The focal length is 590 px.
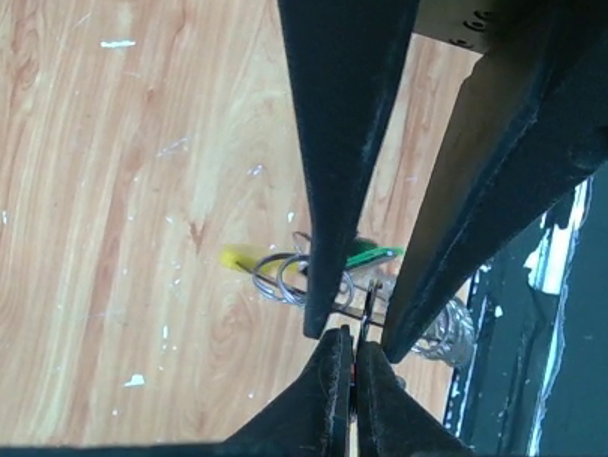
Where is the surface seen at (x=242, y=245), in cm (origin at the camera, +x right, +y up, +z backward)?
(-4.4, -1.3, -43.8)

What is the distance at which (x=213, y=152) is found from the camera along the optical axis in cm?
44.8

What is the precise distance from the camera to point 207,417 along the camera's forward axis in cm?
42.7

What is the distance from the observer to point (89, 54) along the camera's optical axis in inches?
18.50

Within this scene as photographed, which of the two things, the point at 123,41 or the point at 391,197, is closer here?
the point at 391,197

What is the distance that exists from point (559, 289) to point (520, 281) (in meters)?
0.03

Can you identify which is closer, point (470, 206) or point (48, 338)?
point (470, 206)

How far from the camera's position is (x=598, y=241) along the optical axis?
15.84 inches

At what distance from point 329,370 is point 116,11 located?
1.418 feet

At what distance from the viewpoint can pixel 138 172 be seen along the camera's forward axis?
455 millimetres

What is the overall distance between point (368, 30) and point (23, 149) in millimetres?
449

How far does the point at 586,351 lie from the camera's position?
39.4 cm

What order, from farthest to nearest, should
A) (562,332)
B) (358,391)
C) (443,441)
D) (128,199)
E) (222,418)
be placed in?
(128,199) → (222,418) → (562,332) → (358,391) → (443,441)

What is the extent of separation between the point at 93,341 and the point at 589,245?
369 mm

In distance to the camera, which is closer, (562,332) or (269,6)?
(562,332)

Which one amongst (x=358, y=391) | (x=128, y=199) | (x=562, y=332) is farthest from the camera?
(x=128, y=199)

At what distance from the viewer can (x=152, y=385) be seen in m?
0.43

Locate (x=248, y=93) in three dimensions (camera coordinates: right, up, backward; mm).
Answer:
(-40, 99, -450)

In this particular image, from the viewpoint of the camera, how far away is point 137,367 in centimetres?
43.8

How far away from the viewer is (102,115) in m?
0.46

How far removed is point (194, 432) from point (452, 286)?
354 mm

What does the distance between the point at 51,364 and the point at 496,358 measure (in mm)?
328

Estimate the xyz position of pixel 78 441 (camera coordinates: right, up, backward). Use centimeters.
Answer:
(-16.7, -15.8, -43.8)
